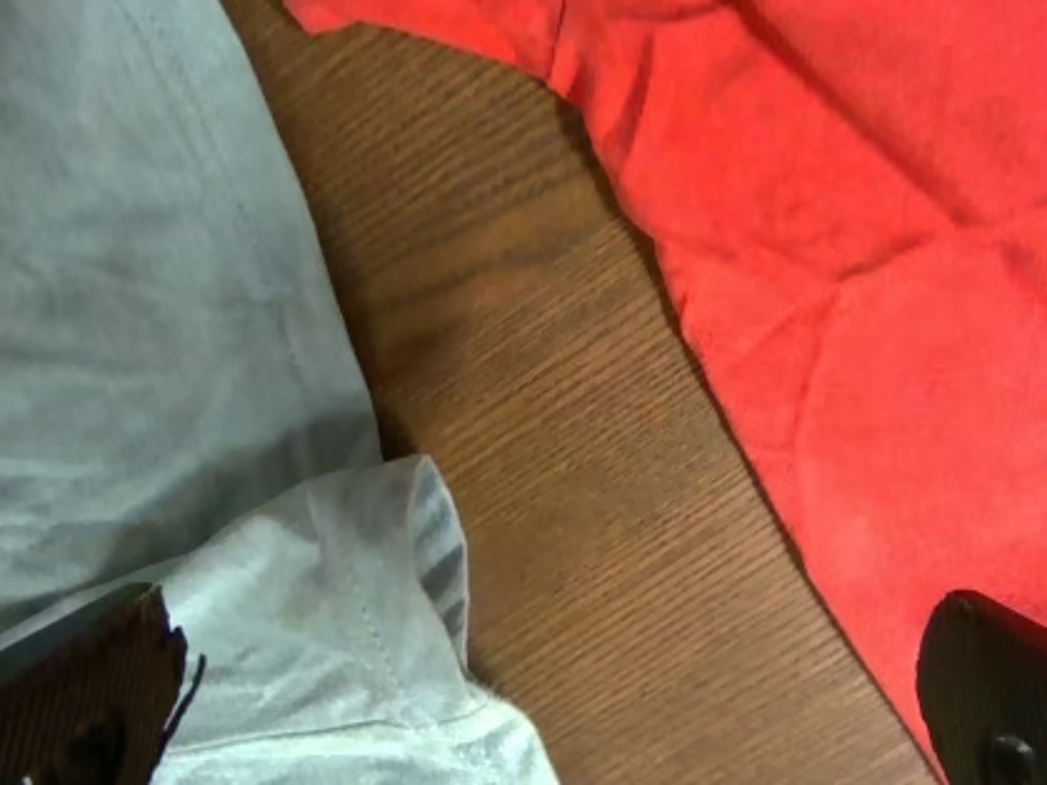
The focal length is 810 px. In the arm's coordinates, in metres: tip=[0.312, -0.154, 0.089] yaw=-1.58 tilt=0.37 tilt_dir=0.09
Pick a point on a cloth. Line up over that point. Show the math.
Cloth: pixel (968, 101)
Where the gripper would land: (565, 456)
Offset right in the picture ≈ 0.085 m
Offset up in the picture ≈ 0.080 m
Picture right, in the arm's axes = (cos(yaw), sin(yaw)) = (cos(-1.58), sin(-1.58)) = (-0.009, -1.000)
Picture up, in the arm's axes = (-sin(yaw), cos(yaw)) = (1.000, -0.009)
Move = offset right × picture right + offset up × picture up = 0.085 × (-0.009, -1.000) + 0.080 × (1.000, -0.009) = (0.079, -0.086) m
New position = tip + move = (0.312, -0.154) + (0.079, -0.086) = (0.391, -0.240) m
Length of the move = √(0.079² + (-0.086)²) = 0.117 m
Lined up before moving (within 0.02 m)? 0.117 ≥ 0.02, so no
